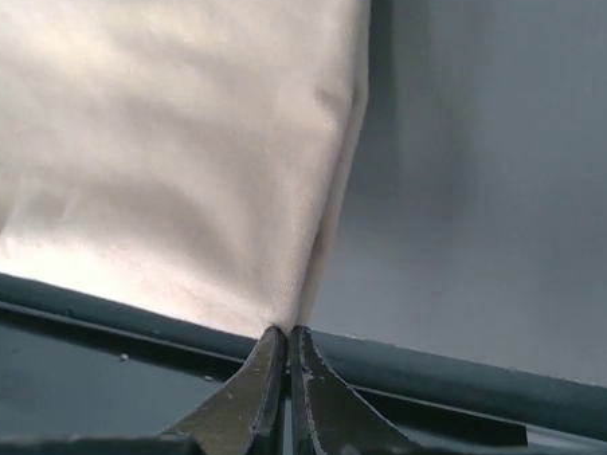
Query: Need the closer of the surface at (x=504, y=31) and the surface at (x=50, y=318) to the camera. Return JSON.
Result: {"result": "surface at (x=504, y=31)"}
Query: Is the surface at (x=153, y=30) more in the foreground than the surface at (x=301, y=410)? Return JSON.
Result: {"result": false}
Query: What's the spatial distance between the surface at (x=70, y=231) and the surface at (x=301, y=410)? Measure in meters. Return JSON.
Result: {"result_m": 0.128}
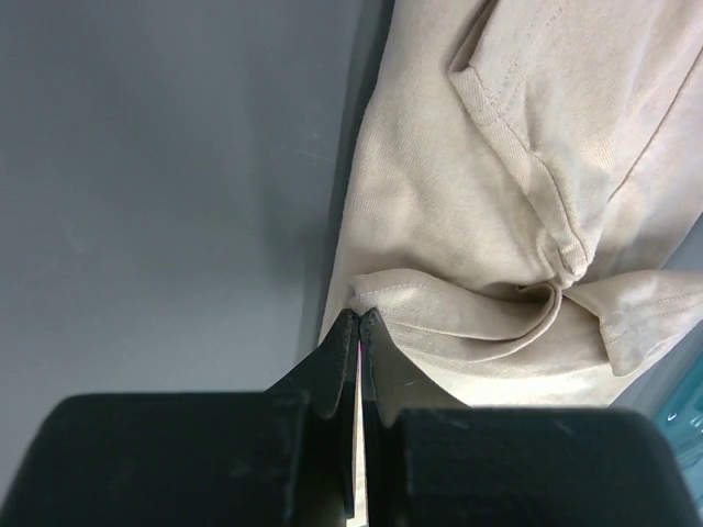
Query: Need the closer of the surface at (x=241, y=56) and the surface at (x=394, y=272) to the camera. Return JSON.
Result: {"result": "surface at (x=241, y=56)"}
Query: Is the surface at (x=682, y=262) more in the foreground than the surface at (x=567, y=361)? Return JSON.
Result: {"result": false}
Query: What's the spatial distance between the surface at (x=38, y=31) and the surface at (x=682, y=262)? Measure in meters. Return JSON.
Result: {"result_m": 0.330}
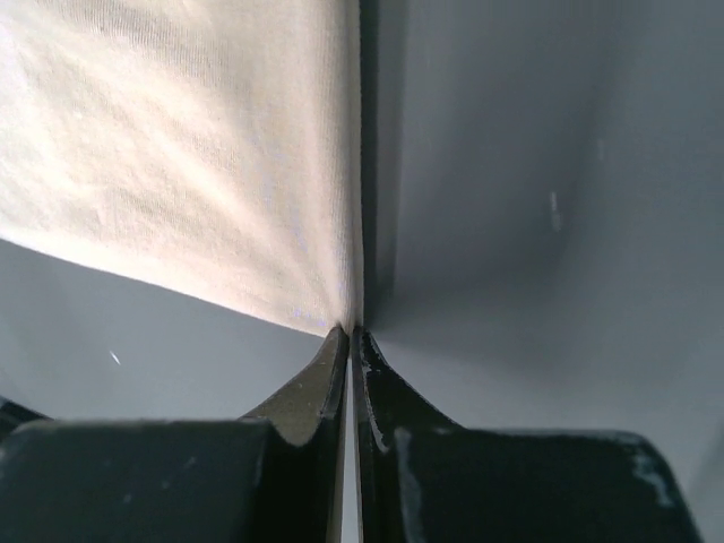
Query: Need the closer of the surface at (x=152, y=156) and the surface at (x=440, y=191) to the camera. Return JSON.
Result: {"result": "surface at (x=440, y=191)"}
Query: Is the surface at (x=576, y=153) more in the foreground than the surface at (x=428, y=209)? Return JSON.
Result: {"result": true}
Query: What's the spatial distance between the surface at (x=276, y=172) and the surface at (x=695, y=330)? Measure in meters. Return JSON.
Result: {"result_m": 0.115}
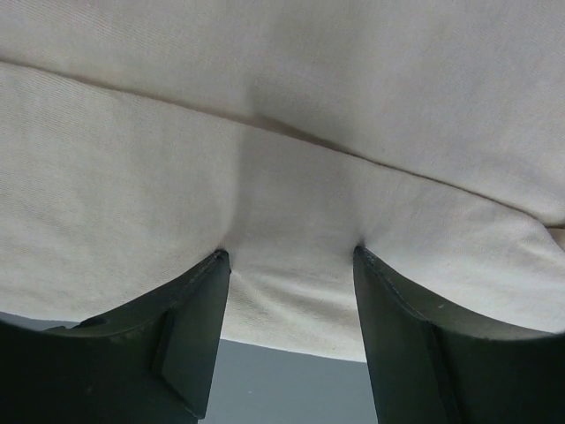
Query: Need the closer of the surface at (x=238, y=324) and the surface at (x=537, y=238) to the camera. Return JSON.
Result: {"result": "surface at (x=537, y=238)"}
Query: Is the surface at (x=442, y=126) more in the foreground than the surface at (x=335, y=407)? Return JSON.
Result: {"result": true}
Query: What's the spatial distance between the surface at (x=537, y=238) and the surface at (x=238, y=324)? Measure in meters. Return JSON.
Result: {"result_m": 0.137}
